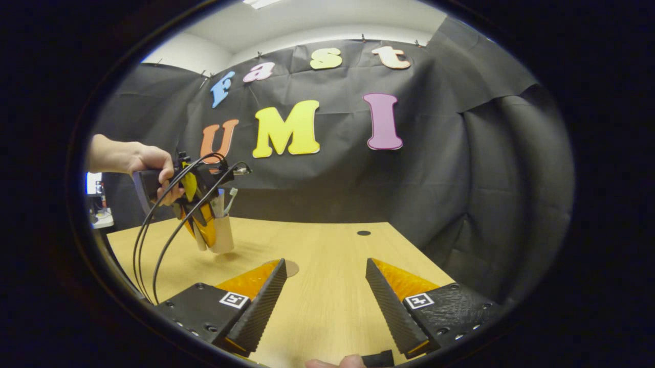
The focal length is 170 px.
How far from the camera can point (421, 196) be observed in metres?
0.638

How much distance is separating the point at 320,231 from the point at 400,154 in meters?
0.496

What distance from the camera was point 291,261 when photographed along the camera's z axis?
37.8 centimetres

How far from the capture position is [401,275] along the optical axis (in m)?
0.102

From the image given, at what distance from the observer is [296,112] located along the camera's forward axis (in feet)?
2.420

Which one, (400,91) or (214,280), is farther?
(400,91)

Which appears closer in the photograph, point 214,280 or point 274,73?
point 214,280

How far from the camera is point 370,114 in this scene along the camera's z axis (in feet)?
2.113

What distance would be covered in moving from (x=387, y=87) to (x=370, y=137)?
1.138 feet

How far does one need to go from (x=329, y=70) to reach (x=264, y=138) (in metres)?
0.592

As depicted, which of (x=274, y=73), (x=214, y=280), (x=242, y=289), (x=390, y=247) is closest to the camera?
(x=242, y=289)

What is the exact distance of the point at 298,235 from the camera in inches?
22.62

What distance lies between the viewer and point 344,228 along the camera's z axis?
2.169 feet

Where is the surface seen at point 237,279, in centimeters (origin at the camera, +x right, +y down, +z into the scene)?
(-7.1, 8.0, 9.2)

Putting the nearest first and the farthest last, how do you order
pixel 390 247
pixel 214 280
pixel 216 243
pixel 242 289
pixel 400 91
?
pixel 242 289 → pixel 214 280 → pixel 216 243 → pixel 390 247 → pixel 400 91

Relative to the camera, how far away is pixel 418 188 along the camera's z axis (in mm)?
639

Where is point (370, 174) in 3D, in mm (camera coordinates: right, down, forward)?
(172, -68, 679)

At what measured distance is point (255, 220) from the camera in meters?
0.775

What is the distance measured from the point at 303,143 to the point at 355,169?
27.6cm

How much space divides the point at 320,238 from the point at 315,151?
16.56 inches

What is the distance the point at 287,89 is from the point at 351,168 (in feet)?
2.134

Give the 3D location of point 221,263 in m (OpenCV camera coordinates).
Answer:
(-0.285, 0.225, 0.318)

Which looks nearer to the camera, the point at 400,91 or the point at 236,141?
the point at 400,91
